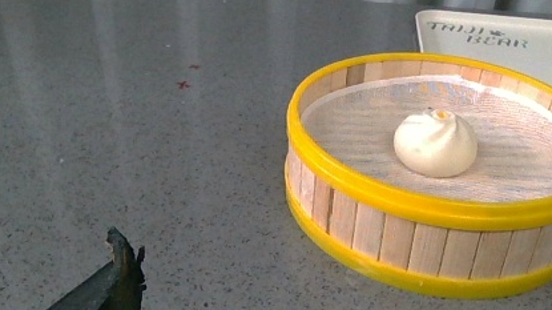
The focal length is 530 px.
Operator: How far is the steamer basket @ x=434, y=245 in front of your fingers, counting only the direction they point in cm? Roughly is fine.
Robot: 15
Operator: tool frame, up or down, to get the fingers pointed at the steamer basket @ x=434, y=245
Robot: down
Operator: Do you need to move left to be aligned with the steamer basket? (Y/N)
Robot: N
